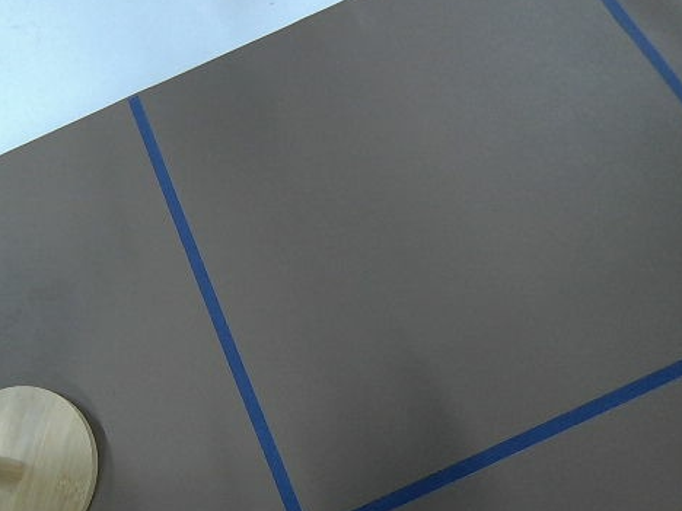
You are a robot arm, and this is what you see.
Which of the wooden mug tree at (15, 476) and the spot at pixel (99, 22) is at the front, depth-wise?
the wooden mug tree at (15, 476)
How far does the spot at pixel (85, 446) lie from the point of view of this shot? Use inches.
18.7 inches
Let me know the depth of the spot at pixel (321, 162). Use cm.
55.9 centimeters
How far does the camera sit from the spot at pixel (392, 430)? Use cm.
47.2 centimeters
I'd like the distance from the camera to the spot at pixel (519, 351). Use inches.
19.1 inches
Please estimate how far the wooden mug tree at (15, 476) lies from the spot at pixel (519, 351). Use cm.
36.8 centimeters
